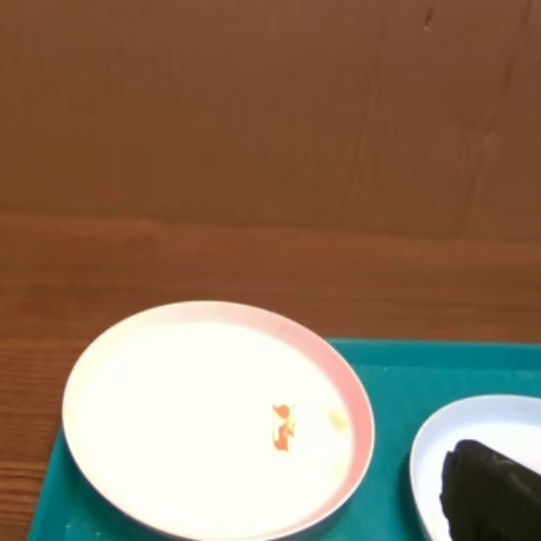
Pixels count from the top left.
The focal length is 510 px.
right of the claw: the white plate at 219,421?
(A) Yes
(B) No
A
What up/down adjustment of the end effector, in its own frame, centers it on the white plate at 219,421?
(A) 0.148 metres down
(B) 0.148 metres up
A
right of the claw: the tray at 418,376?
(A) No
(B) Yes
B
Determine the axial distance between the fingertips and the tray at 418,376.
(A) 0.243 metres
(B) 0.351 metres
A
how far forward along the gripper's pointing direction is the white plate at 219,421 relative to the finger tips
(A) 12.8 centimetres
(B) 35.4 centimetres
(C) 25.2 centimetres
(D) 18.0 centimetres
D
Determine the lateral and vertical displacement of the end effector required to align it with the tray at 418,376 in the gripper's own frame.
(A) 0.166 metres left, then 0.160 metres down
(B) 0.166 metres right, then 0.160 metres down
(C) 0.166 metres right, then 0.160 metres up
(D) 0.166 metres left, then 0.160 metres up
B
